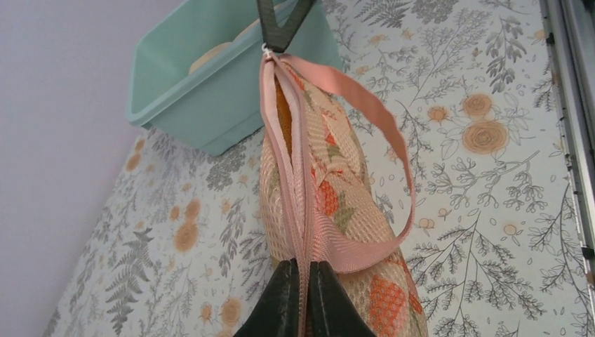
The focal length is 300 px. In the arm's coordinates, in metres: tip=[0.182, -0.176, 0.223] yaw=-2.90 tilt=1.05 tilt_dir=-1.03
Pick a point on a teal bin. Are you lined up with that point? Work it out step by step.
Teal bin: pixel (201, 105)
Spot straight below the gripper: (423, 321)
Gap right in the picture ≈ -0.201 m
Gap up in the picture ≈ 0.245 m
Picture right, in the arm's axes = (cos(yaw), sin(yaw)) = (cos(-2.90), sin(-2.90)) = (-0.971, -0.239)
Picture up, in the arm's axes = (-sin(yaw), cos(yaw)) = (0.239, -0.971)
Move = gap right × picture right + gap up × picture up = -0.201 × (-0.971, -0.239) + 0.245 × (0.239, -0.971) = (0.254, -0.190) m
New position = tip + move = (0.182, -0.176) + (0.254, -0.190) = (0.436, -0.366) m
Length of the move = √(0.254² + (-0.190)²) = 0.317 m
Lined up (within 0.02 m)? 0.317 ≥ 0.02, so no
